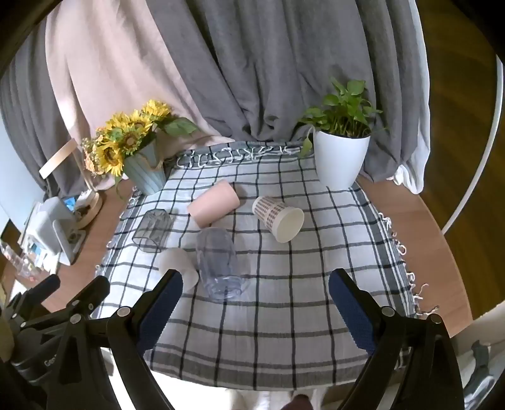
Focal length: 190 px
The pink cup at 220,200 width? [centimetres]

6.7 centimetres

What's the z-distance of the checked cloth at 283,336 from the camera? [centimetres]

26.2 centimetres

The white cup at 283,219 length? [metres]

0.105 metres

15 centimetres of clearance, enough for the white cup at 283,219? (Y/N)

Y

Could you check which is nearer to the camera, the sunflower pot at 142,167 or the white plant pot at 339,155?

the white plant pot

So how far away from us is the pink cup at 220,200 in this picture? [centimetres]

41.3 centimetres

